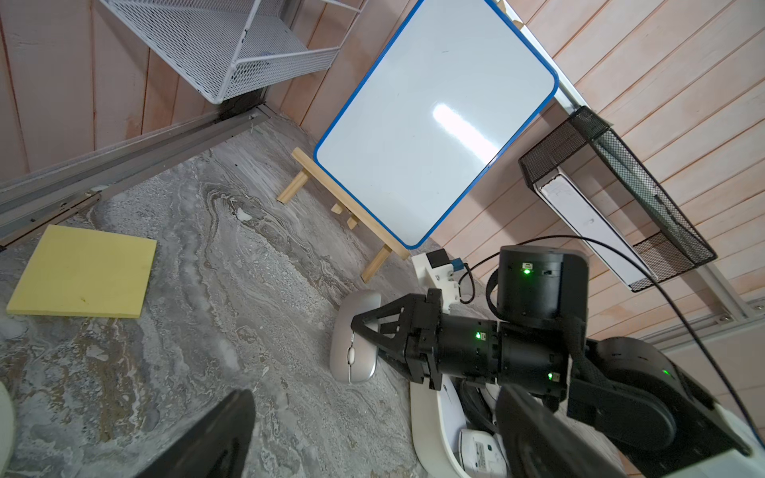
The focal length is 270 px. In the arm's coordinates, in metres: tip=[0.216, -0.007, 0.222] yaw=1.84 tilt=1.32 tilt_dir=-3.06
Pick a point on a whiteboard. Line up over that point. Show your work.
Whiteboard: pixel (458, 83)
Spot straight below the gripper: (223, 474)
Error right in the picture ≈ 0.093 m
Error up in the picture ≈ 0.361 m
Picture right, in the arm's axes = (cos(yaw), sin(yaw)) = (cos(1.84), sin(1.84)) = (-0.266, 0.964)
Picture up, in the arm's axes = (-sin(yaw), cos(yaw)) = (-0.964, -0.266)
Move = error right × picture right + error up × picture up = 0.093 × (-0.266, 0.964) + 0.361 × (-0.964, -0.266) = (-0.373, -0.006) m
New position = tip + move = (0.216, -0.007) + (-0.373, -0.006) = (-0.157, -0.013) m
Length of the move = √((-0.373)² + (-0.006)²) = 0.373 m
Already lined up (within 0.02 m)? 0.373 ≥ 0.02, so no
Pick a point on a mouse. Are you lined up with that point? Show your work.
Mouse: pixel (352, 351)
Spot straight below the gripper: (223, 474)
Error right in the picture ≈ 0.084 m
Error up in the picture ≈ 0.100 m
Picture right, in the arm's axes = (cos(yaw), sin(yaw)) = (cos(1.84), sin(1.84)) = (-0.266, 0.964)
Picture up, in the arm's axes = (-sin(yaw), cos(yaw)) = (-0.964, -0.266)
Move = error right × picture right + error up × picture up = 0.084 × (-0.266, 0.964) + 0.100 × (-0.964, -0.266) = (-0.119, 0.054) m
New position = tip + move = (0.216, -0.007) + (-0.119, 0.054) = (0.097, 0.047) m
Length of the move = √((-0.119)² + 0.054²) = 0.131 m
Lined up (within 0.02 m)? 0.131 ≥ 0.02, so no
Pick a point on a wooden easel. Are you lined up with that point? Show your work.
Wooden easel: pixel (312, 171)
Spot straight below the gripper: (223, 474)
Error right in the picture ≈ -0.017 m, after correcting for the viewing angle (in raw pixels, the point is right of the landing spot)
Error up in the picture ≈ 0.309 m
Picture right, in the arm's axes = (cos(yaw), sin(yaw)) = (cos(1.84), sin(1.84)) = (-0.266, 0.964)
Picture up, in the arm's axes = (-sin(yaw), cos(yaw)) = (-0.964, -0.266)
Move = error right × picture right + error up × picture up = -0.017 × (-0.266, 0.964) + 0.309 × (-0.964, -0.266) = (-0.293, -0.099) m
New position = tip + move = (0.216, -0.007) + (-0.293, -0.099) = (-0.077, -0.106) m
Length of the move = √((-0.293)² + (-0.099)²) = 0.309 m
Lined up (within 0.02 m)? 0.309 ≥ 0.02, so no
